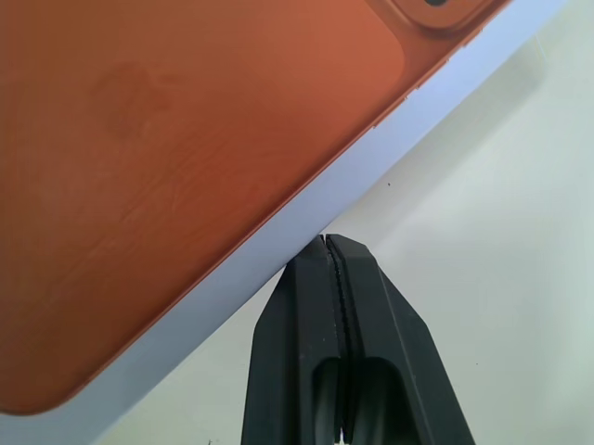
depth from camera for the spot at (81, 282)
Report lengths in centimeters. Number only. 8.4
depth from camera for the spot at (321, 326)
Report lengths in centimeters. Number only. 6.3
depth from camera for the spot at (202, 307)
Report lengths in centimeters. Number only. 7.9
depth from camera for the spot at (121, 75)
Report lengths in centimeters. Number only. 8.7
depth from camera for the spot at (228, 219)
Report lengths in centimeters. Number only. 8.8
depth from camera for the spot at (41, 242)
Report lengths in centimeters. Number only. 8.3
